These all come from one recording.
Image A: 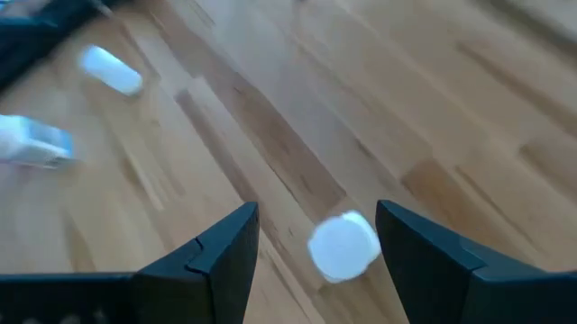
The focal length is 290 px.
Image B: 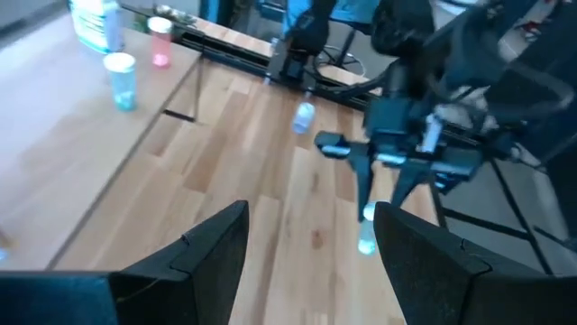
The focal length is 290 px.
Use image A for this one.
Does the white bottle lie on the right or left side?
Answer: left
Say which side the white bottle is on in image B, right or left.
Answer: left
